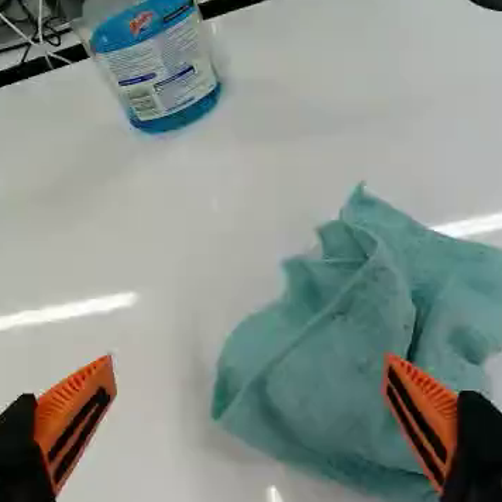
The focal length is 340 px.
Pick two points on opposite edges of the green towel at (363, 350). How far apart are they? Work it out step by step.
Actual size ≈ 20.1 cm
Edges: (309, 470), (421, 225)
Size in pixels = √((421 - 309)² + (470 - 225)²) = 269 px
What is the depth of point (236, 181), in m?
0.34
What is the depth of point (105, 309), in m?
0.31
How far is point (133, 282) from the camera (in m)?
0.32
